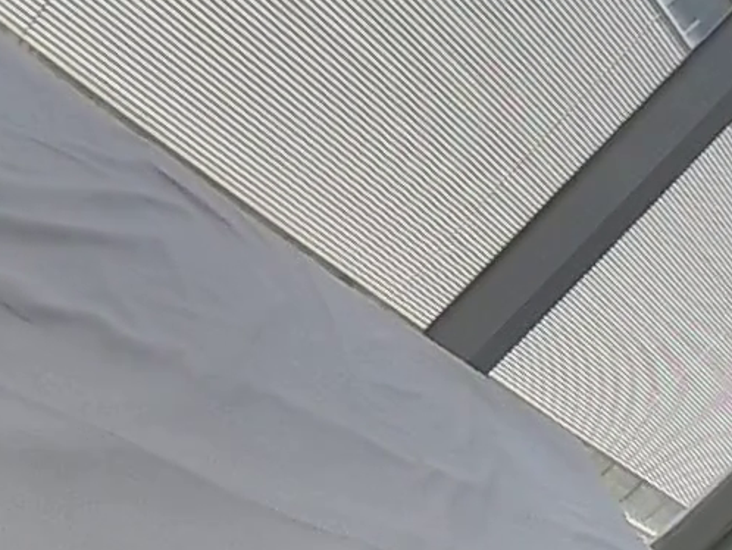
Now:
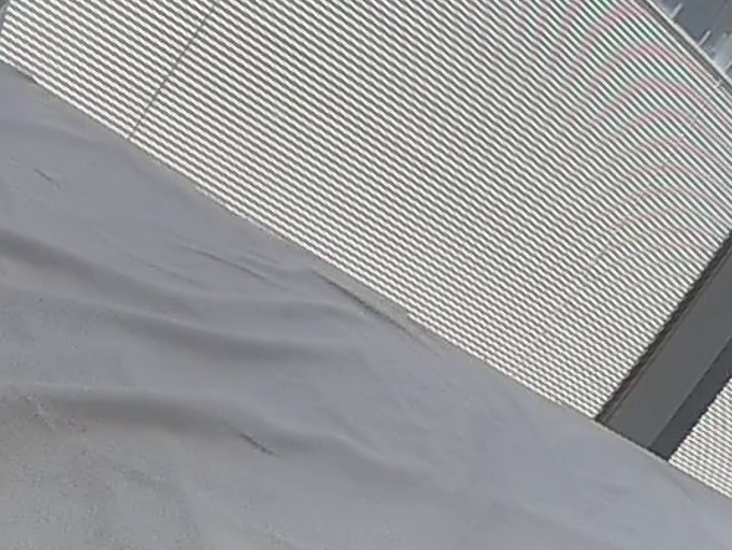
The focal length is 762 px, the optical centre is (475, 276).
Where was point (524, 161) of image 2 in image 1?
[377, 75]
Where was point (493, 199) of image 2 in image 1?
[343, 107]
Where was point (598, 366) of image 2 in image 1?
[435, 276]
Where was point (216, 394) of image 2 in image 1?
out of view
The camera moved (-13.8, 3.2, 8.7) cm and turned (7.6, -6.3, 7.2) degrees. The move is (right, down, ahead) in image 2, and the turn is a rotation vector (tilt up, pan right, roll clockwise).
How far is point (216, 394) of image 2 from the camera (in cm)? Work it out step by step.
Match in image 1: out of view, so can't triangulate
Estimated depth: about 46.9 cm
